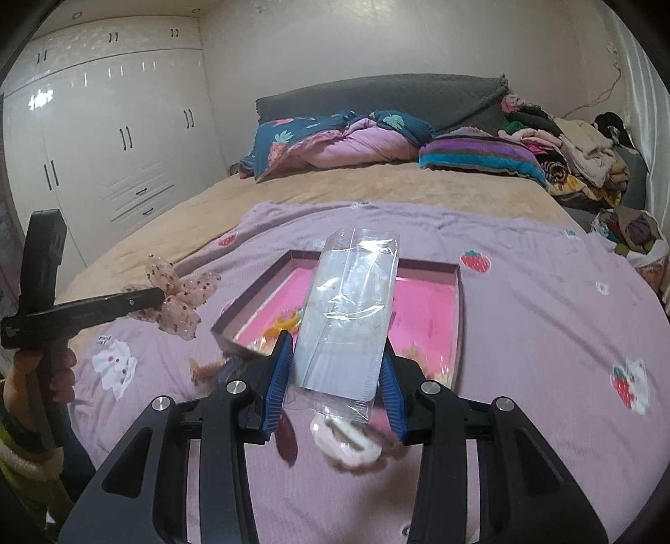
Query: Work out whether the point at (443, 375) or the point at (347, 310) is the more distant one.
Result: The point at (443, 375) is the farther one.
Query: Depth-wise, the point at (244, 308) or the point at (355, 380): which comes first?
Result: It looks like the point at (355, 380) is nearer.
Query: Estimate depth: the point at (264, 418). Report lengths in centimeters.
Result: Somewhere near 6.6 cm.
Query: How far does the point at (443, 375) sit from the point at (244, 308)? Report lengths in centimeters.
Result: About 29.4 cm, straight-line.
Query: How far off is the point at (130, 173) from whoever took this picture? Report lengths in centimeters.
Result: 160.0 cm from the camera.
Query: What's the depth of the point at (226, 94) in this frame? Report lengths in centimeters.
Result: Roughly 212.3 cm from the viewpoint.
Query: Let me check the distance from the point at (264, 418) to the point at (355, 380). Report lengths in centimeters.
Result: Looks like 5.0 cm.
